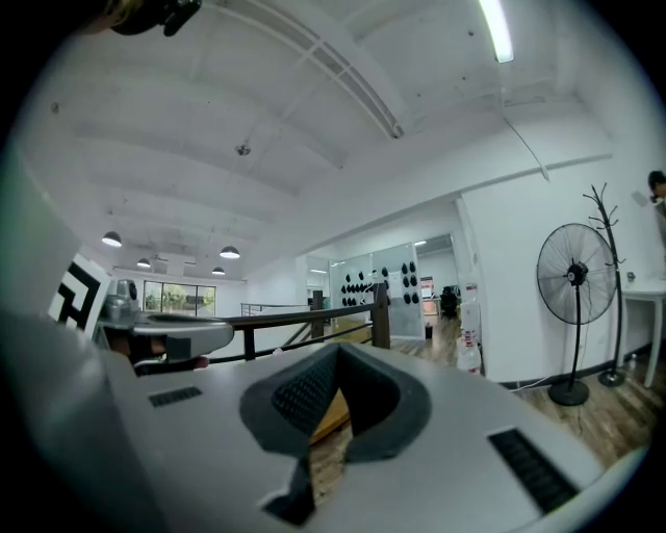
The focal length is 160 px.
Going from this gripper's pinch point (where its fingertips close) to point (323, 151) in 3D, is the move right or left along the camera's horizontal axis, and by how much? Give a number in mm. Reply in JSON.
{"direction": "left", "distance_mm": 277}

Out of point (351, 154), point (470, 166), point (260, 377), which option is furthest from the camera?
point (351, 154)

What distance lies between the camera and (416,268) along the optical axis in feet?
11.692

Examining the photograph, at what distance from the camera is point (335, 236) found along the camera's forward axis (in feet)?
8.850

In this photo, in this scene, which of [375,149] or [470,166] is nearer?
[470,166]

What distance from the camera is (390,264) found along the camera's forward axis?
4045 millimetres

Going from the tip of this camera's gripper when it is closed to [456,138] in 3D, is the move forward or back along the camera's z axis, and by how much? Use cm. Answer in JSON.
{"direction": "forward", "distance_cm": 127.1}

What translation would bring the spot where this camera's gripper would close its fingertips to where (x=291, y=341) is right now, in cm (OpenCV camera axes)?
(-80.2, 128.2, 235.8)

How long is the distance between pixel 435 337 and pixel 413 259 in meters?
1.934

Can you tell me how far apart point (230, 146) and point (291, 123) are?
1.208 m

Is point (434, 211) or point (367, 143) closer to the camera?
point (367, 143)

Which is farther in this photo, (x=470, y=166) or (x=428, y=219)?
(x=428, y=219)

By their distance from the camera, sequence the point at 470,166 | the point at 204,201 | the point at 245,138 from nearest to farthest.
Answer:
the point at 470,166
the point at 245,138
the point at 204,201

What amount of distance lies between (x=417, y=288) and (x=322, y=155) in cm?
346.9

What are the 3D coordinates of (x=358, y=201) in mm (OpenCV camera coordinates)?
(310, -1004, 2394)

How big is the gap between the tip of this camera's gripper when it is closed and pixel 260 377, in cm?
5.7

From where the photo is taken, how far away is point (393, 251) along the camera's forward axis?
4.052 meters

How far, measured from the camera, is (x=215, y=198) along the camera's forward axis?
3151 millimetres

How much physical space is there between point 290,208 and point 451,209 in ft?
12.927

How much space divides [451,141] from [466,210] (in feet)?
3.267

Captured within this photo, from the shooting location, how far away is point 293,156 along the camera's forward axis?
2.609 metres

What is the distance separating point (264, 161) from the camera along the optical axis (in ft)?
8.601

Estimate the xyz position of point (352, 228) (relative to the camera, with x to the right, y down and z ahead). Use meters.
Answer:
(0.208, -0.562, 2.423)

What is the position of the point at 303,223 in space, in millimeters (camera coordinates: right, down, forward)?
(-797, -914, 3387)

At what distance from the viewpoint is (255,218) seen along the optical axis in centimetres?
415.1

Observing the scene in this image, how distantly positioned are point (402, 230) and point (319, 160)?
260.2 cm

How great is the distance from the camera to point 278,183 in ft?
10.863
